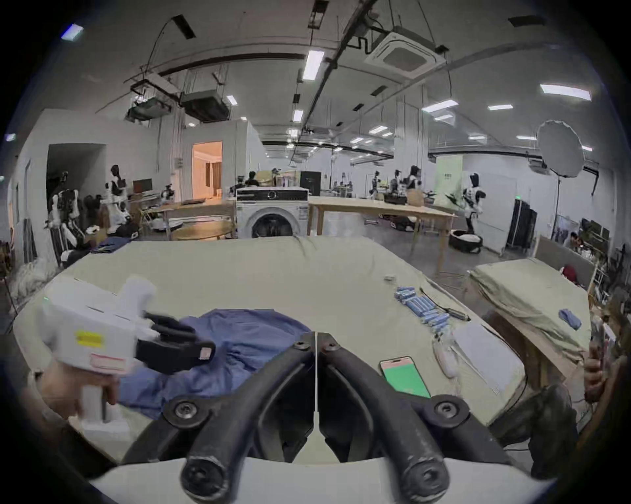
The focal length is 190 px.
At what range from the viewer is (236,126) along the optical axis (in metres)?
4.959

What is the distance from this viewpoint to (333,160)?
7266 millimetres

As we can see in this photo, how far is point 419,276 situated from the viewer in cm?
70.8

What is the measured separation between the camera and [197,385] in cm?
22.5

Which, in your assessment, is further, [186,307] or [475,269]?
[475,269]

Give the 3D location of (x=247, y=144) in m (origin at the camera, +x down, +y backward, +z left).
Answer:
(-3.653, -5.372, 2.290)

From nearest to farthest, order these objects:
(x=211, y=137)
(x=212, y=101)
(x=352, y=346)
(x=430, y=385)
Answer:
1. (x=430, y=385)
2. (x=352, y=346)
3. (x=212, y=101)
4. (x=211, y=137)

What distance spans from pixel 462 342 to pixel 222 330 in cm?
55.9

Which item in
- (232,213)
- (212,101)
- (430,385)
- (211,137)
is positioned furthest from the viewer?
(211,137)

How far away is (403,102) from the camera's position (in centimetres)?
474.0

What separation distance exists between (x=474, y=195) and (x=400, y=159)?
3869 millimetres

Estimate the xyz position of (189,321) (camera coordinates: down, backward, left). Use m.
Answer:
(0.174, -0.377, 0.316)

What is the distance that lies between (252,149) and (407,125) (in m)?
5.704

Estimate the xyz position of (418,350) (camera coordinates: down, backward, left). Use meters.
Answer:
(0.230, -0.353, -0.241)

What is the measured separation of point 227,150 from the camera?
519.0 centimetres

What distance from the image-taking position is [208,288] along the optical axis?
545mm

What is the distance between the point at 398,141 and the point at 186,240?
7087 millimetres

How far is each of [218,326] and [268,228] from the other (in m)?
1.233

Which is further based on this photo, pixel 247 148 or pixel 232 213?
pixel 247 148

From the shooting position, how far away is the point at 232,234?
1.771m

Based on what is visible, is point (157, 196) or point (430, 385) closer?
point (430, 385)

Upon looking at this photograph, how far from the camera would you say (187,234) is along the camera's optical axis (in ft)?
5.232

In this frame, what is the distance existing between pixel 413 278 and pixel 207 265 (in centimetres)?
85.4
